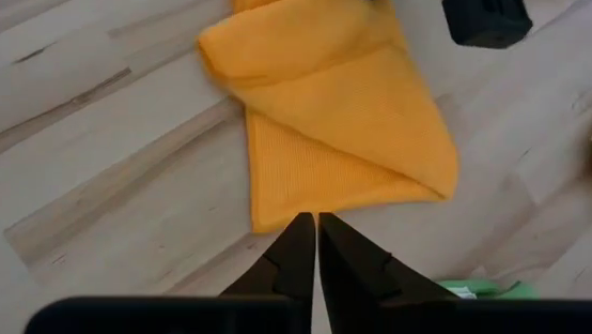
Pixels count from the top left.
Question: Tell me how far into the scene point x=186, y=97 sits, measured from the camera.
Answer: 251mm

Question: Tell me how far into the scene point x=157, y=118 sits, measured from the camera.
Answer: 246mm

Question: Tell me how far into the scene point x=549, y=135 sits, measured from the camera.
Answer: 330mm

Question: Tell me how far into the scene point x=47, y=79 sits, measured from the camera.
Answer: 230mm

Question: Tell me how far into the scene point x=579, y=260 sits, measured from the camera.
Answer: 330mm

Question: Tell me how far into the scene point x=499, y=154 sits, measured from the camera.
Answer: 315mm

